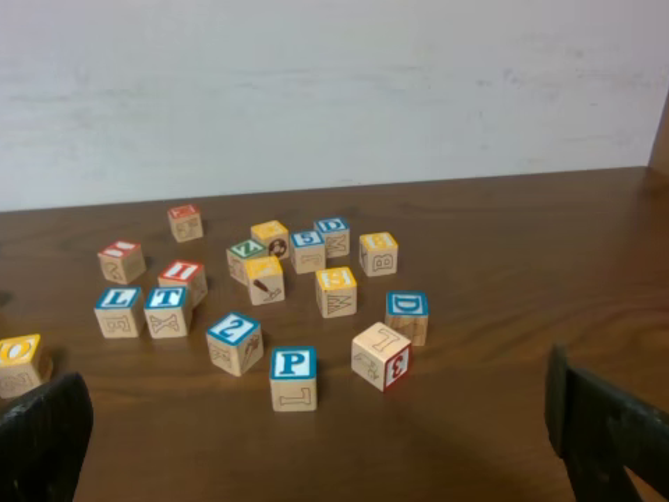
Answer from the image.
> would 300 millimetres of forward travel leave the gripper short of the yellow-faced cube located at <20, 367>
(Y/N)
N
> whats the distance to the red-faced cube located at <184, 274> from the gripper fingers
Estimated at 323 millimetres.
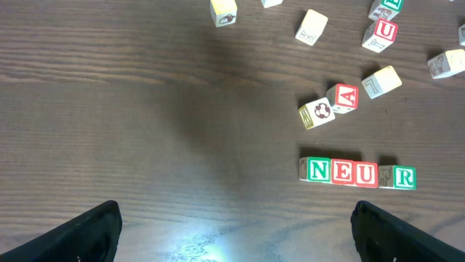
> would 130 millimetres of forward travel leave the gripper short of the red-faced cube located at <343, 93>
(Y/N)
Y
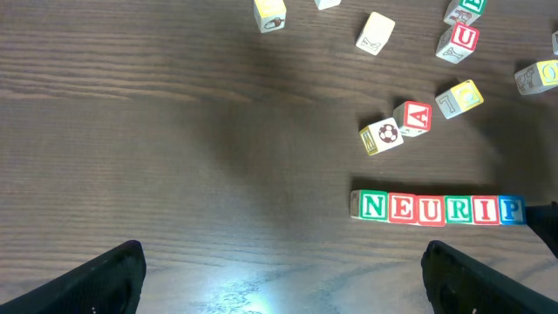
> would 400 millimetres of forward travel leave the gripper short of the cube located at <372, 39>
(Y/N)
N
